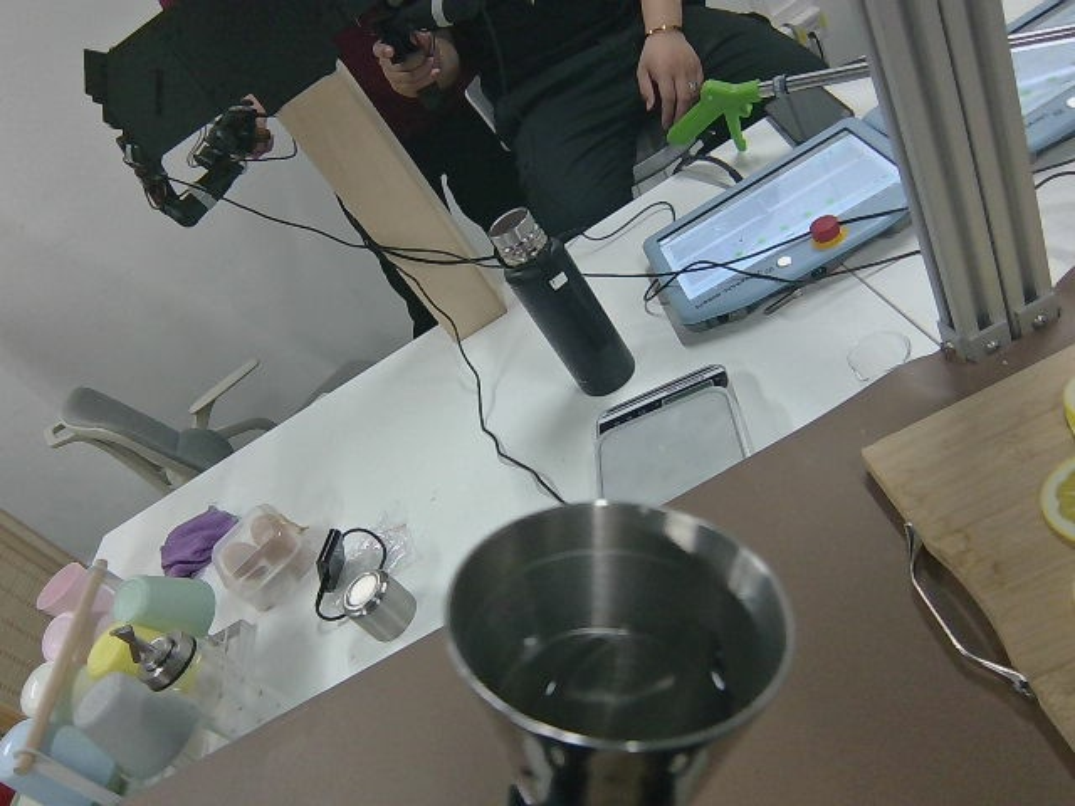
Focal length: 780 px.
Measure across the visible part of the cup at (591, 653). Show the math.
Real size ≈ 8.5 cm
Endpoints: (452, 653), (791, 653)
Apparent size = 791 − 452 = 339 px
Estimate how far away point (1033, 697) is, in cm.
36.8
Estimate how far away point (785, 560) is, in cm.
49.6
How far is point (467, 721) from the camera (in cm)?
54.0
